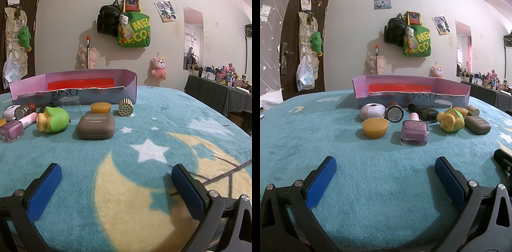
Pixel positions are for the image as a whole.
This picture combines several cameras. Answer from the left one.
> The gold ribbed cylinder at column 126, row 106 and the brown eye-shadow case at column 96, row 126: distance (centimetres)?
8.1
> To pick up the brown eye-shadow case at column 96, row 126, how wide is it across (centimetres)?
4.6
